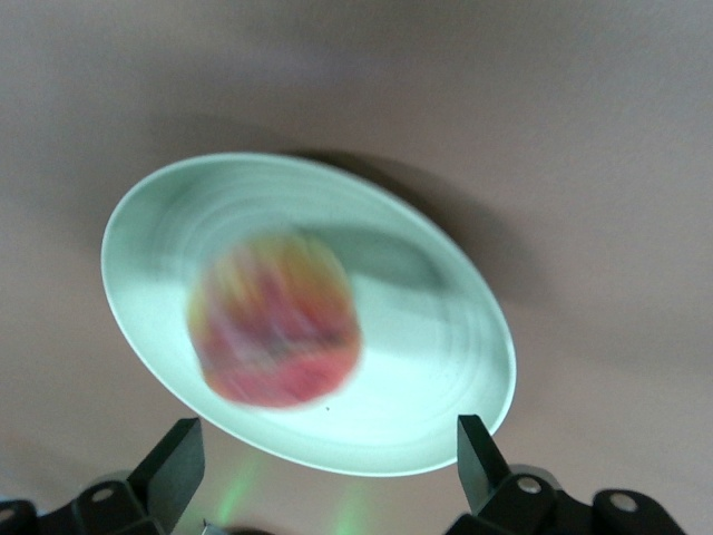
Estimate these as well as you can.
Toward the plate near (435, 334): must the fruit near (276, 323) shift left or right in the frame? right
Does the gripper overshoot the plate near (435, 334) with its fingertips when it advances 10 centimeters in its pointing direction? yes
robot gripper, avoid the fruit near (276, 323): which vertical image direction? down
